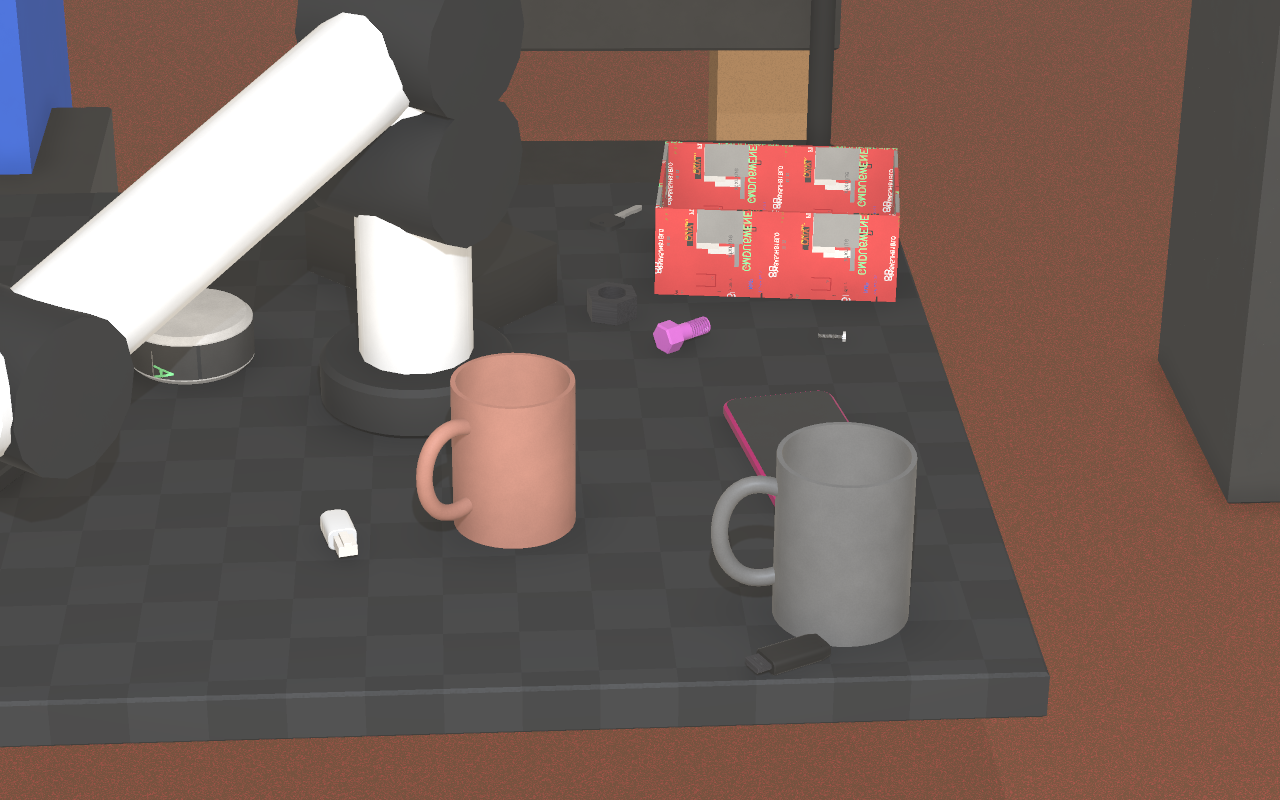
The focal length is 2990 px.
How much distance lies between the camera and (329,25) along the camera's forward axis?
71.86 inches

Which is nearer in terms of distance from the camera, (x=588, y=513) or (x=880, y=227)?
(x=588, y=513)

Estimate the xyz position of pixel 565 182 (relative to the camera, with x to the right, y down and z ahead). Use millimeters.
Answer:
(-83, -242, 3332)

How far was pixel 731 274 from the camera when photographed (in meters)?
2.11

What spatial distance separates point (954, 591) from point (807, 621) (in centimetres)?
10.7

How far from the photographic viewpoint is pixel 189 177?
5.781 feet

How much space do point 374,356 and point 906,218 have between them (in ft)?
8.32

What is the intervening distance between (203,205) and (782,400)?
16.50 inches

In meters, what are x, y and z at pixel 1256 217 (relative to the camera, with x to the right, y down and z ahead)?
(0.714, -0.211, 3.467)

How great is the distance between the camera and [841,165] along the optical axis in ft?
7.22

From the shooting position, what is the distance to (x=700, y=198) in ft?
7.28

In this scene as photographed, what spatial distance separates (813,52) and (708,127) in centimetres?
115.2

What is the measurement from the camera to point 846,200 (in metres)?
2.21

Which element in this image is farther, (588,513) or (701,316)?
(701,316)

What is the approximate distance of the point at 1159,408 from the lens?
3.86 metres

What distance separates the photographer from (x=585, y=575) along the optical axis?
5.816 feet

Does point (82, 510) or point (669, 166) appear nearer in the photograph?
point (82, 510)
